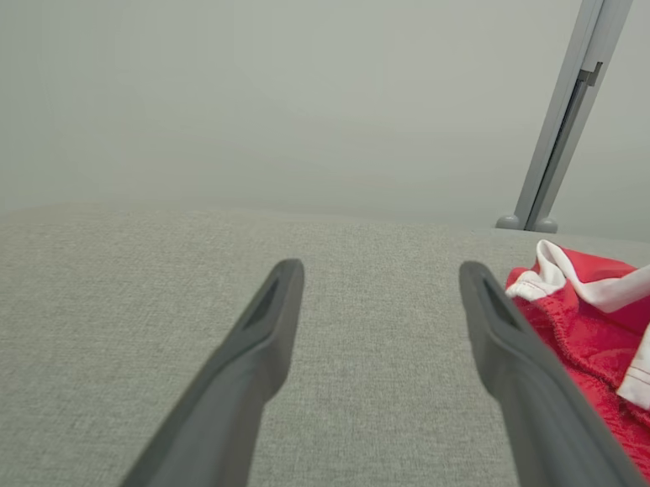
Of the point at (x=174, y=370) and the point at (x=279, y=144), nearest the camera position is the point at (x=174, y=370).
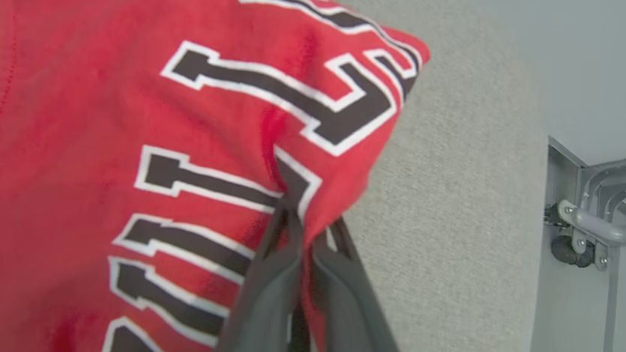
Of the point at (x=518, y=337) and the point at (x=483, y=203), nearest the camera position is the point at (x=518, y=337).
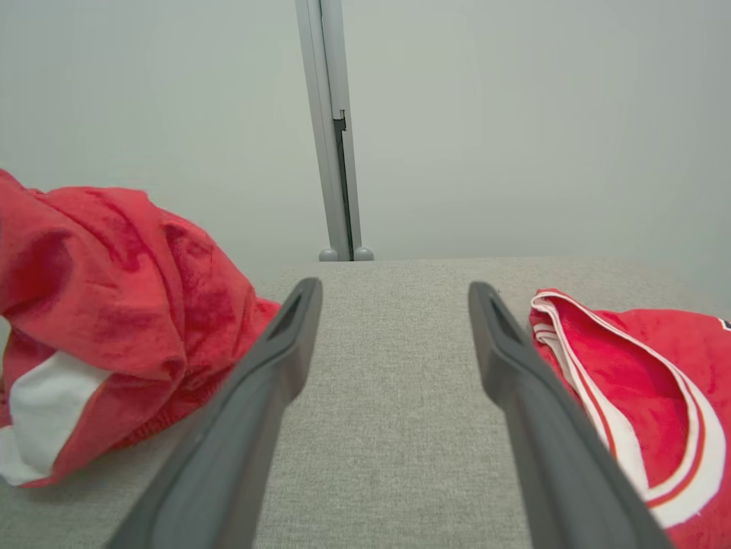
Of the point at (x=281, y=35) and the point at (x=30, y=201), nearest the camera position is the point at (x=30, y=201).
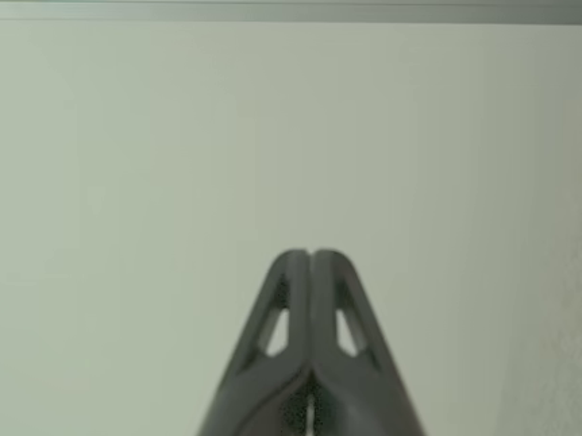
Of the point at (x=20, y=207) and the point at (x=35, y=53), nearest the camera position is the point at (x=35, y=53).
